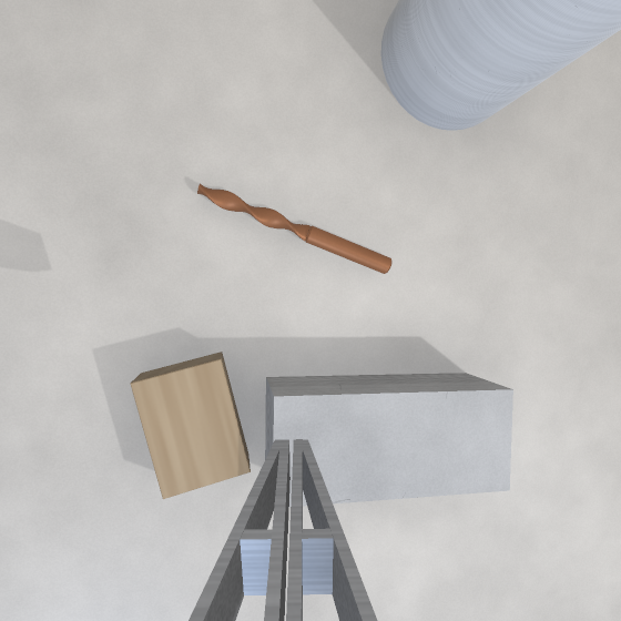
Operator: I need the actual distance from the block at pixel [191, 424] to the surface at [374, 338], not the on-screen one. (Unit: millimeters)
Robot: Around 93 mm, point to point.
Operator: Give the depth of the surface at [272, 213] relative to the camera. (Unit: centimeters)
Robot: Maybe 19.6 cm.
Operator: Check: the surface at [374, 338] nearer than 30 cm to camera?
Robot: Yes
